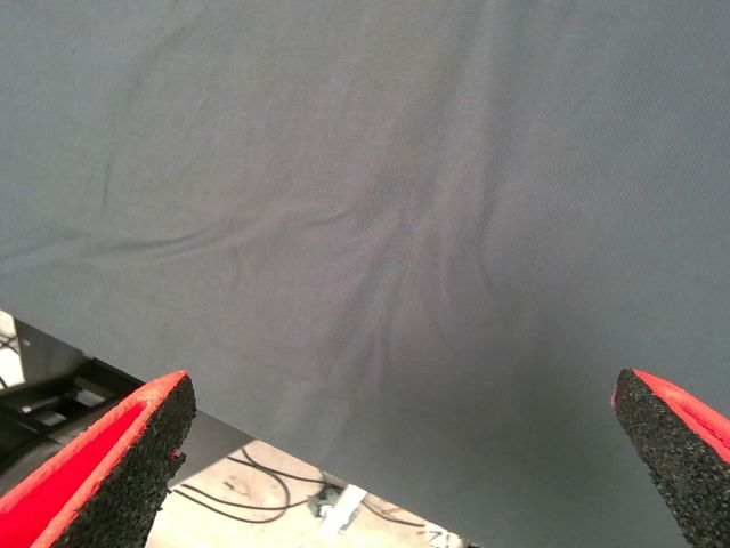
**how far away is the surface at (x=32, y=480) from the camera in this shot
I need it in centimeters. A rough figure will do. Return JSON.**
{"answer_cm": 6}

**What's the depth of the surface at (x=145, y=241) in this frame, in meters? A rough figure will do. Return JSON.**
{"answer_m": 0.23}

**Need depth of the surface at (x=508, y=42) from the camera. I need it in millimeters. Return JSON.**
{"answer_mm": 195}

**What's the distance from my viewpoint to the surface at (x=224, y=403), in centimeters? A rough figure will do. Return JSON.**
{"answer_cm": 24}

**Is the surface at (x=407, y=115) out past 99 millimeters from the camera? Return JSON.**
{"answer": true}

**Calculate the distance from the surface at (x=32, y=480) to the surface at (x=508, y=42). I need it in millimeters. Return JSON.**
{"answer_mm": 219}

